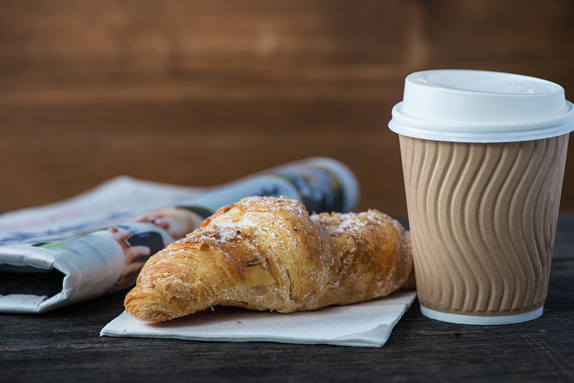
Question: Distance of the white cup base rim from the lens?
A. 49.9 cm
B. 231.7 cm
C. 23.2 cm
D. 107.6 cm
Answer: A. 49.9 cm

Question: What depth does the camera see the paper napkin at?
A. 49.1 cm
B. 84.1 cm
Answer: A. 49.1 cm

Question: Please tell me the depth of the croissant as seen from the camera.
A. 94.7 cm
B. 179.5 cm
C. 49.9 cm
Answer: C. 49.9 cm

